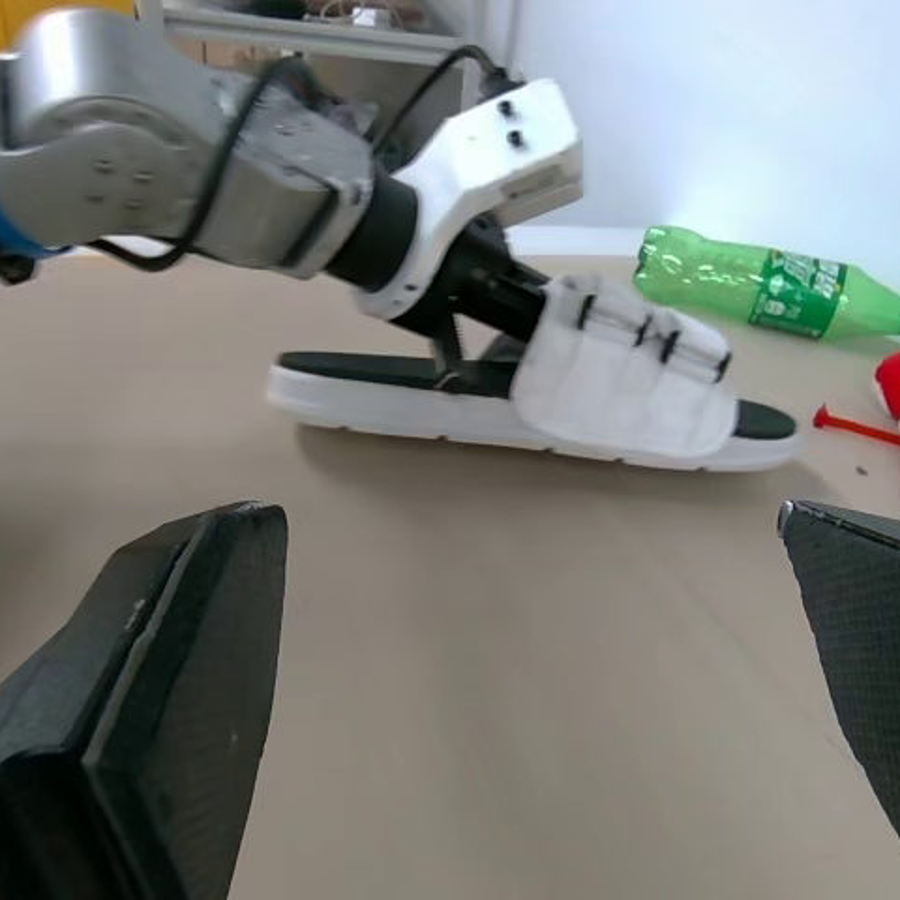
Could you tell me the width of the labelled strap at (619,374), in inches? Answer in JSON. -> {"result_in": 2.5}
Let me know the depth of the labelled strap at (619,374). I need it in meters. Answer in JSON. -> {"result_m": 0.312}
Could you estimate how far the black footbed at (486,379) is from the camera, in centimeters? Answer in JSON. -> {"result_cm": 32.2}
